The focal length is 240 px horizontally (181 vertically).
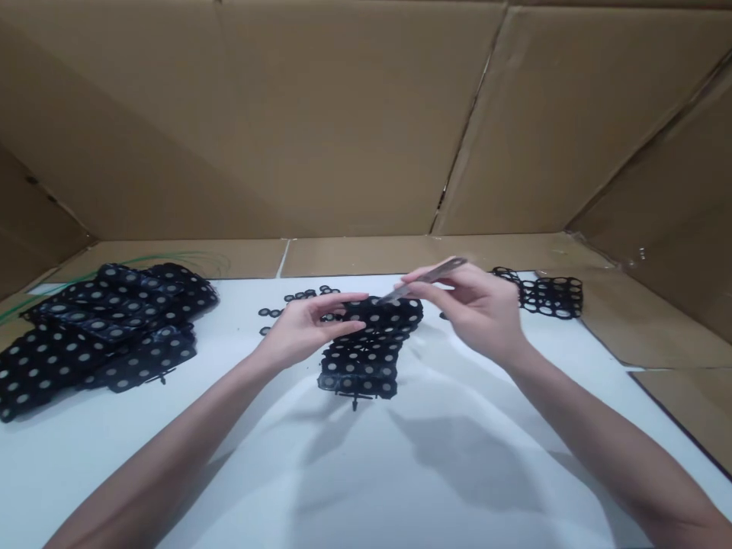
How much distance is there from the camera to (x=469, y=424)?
0.27m

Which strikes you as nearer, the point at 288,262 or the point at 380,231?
the point at 288,262

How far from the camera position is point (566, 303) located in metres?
0.42

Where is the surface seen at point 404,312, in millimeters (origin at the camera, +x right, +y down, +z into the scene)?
(45, 59, 282)

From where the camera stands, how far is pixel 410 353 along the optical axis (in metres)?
0.34

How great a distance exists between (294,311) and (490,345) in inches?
6.51

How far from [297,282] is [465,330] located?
13.69 inches

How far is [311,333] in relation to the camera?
0.21 metres

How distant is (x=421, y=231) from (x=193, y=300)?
507mm

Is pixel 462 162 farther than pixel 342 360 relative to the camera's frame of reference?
Yes

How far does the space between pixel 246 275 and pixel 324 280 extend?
0.518ft

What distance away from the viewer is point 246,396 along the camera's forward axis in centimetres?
20.0

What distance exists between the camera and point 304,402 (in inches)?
11.23

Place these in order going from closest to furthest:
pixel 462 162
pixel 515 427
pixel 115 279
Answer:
pixel 515 427 < pixel 115 279 < pixel 462 162

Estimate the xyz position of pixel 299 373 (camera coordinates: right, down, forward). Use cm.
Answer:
(-8.7, 17.3, 31.5)

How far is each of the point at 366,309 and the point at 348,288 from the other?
0.629 feet

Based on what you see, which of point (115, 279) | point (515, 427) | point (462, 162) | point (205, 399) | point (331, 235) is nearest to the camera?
point (205, 399)

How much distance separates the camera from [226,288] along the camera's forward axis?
43.7cm

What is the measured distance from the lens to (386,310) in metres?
0.27

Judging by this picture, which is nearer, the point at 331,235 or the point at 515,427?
the point at 515,427

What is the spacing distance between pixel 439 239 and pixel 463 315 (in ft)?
1.50

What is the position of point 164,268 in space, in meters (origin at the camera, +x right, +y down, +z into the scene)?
(-0.325, -0.013, 0.377)

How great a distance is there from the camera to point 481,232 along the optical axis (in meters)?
0.61
